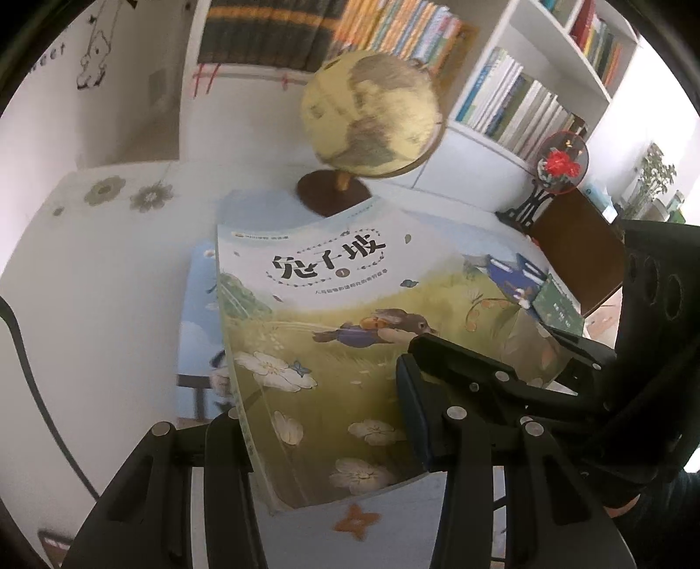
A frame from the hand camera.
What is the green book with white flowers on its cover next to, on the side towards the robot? The black gripper.
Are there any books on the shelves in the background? Yes, there are books on the shelves.
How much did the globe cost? The photo can't show that.
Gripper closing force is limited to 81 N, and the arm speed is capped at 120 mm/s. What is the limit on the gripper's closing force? 81 N
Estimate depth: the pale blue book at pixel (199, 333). 8.1 in
